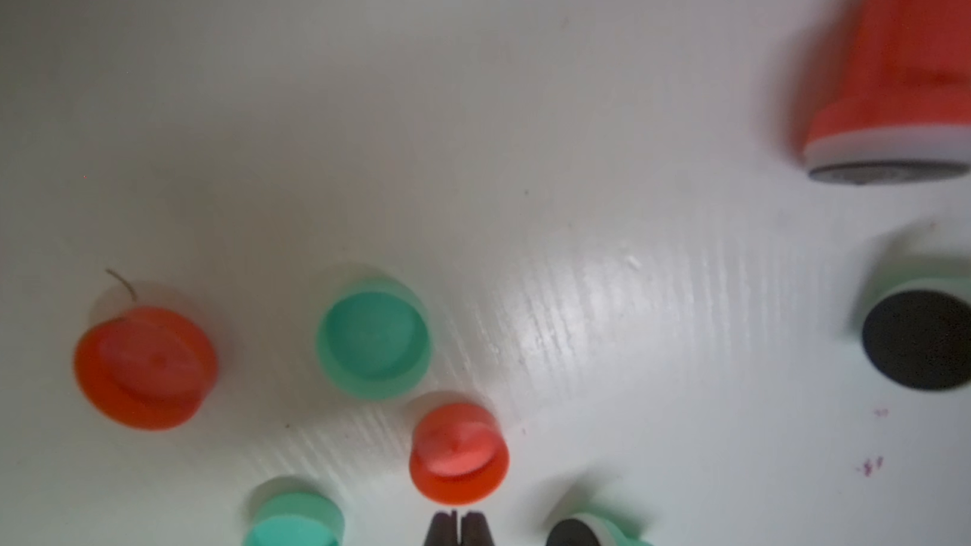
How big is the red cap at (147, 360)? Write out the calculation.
Actual size ≈ 2.8 cm
Endpoints: (110, 417), (178, 314)
Size in pixels = √((178 - 110)² + (417 - 314)²) = 123 px
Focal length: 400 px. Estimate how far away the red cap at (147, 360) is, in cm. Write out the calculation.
Depth = focal length × actual size / size in pixels = 400 × 2.8 / 123 = 9.1 cm
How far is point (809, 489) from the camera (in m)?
0.132
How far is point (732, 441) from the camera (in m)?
0.121
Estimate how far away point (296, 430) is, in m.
0.106
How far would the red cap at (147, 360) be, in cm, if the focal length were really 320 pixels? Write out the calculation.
Depth = focal length × actual size / size in pixels = 320 × 2.8 / 123 = 7.3 cm
